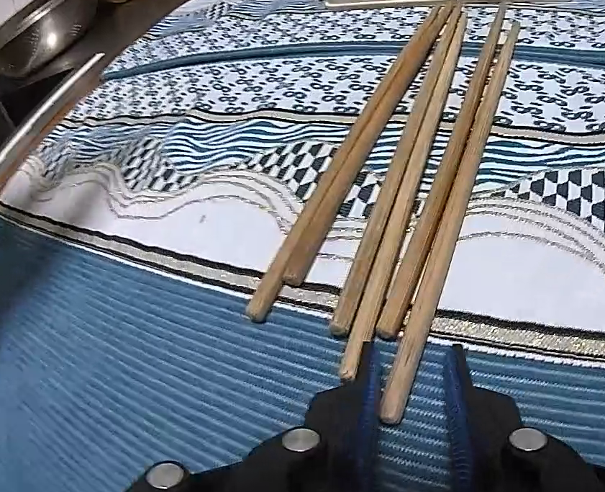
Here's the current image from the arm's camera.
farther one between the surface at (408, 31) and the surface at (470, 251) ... The surface at (408, 31).
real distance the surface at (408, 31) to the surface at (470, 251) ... 178 mm.
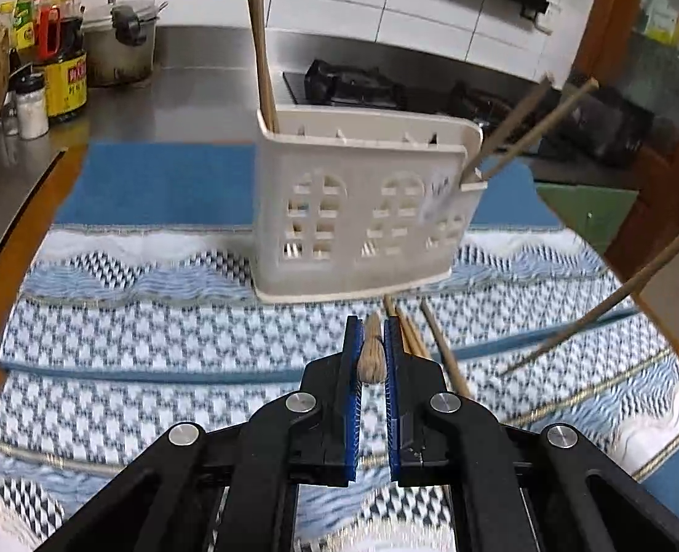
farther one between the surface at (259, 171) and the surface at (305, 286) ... The surface at (305, 286).
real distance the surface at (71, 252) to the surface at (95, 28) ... 609 mm.
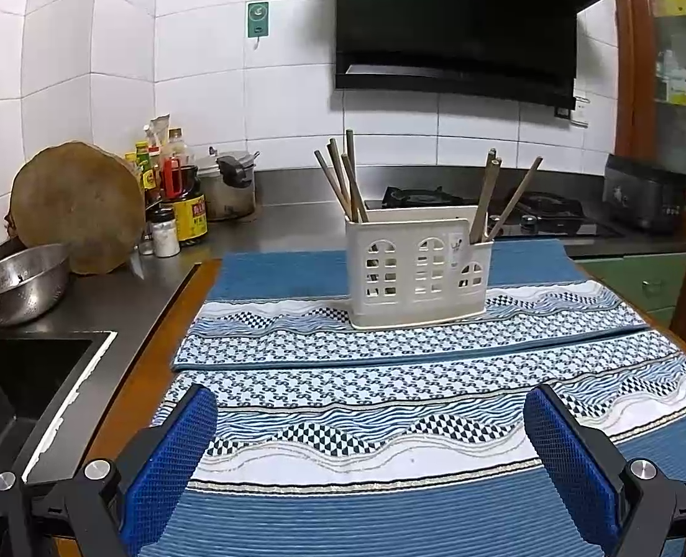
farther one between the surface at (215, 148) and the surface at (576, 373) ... The surface at (215, 148).
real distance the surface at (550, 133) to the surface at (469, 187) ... 427 mm.
